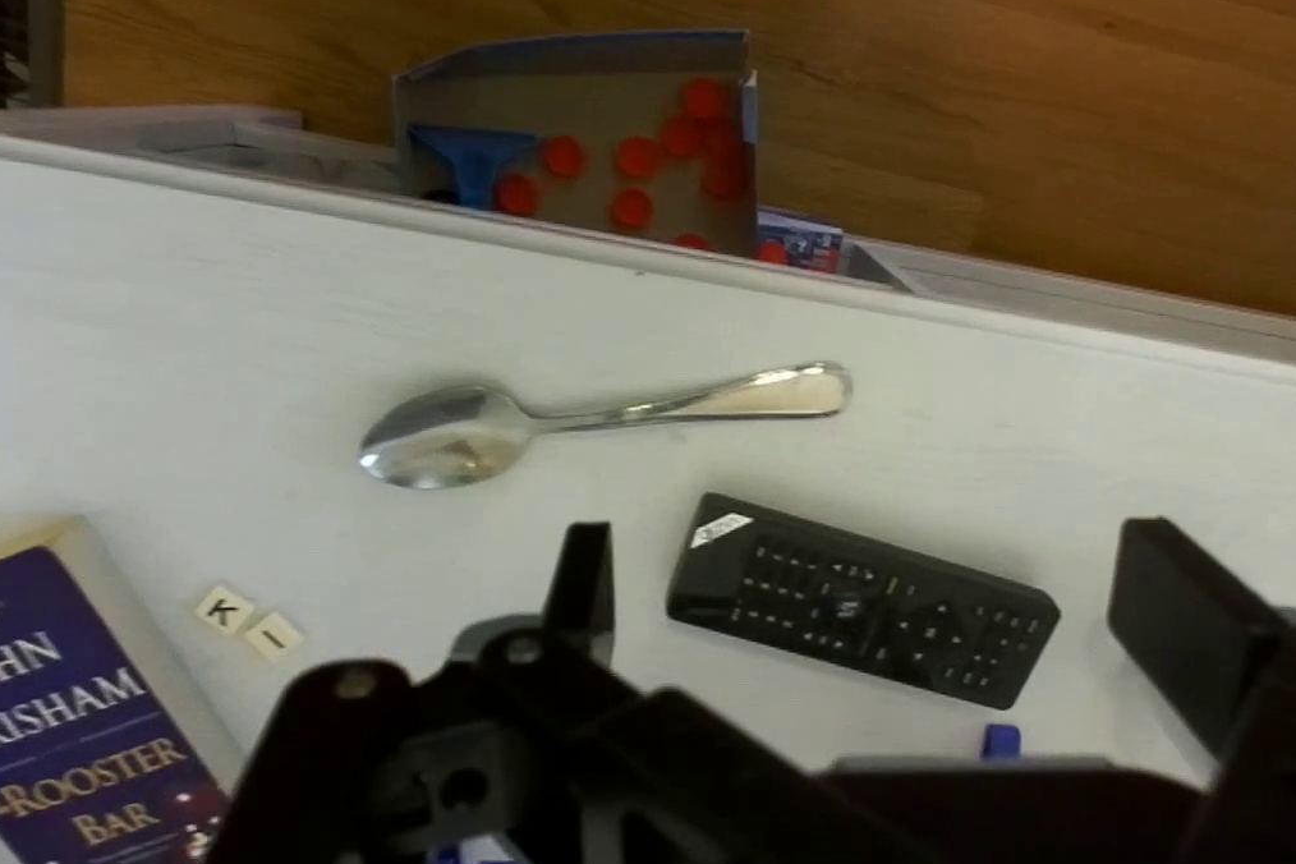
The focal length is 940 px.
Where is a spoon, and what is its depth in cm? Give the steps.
Pixel: (446, 437)
Edge pixels: (360, 454), (835, 363)
Span in pixels = √((835 - 360)² + (454 - 363)²) = 484 px
True span ≈ 19.1 cm
Depth = focal length × true span / span in pixels = 940 × 19.1 / 484 = 37.1 cm
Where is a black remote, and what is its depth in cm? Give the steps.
Pixel: (868, 600)
Edge pixels: (681, 552), (1038, 657)
Span in pixels = √((1038 - 681)² + (657 - 552)²) = 372 px
True span ≈ 15.8 cm
Depth = focal length × true span / span in pixels = 940 × 15.8 / 372 = 39.9 cm
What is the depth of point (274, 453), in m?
0.389
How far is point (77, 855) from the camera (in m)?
0.420
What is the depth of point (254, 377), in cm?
37.7
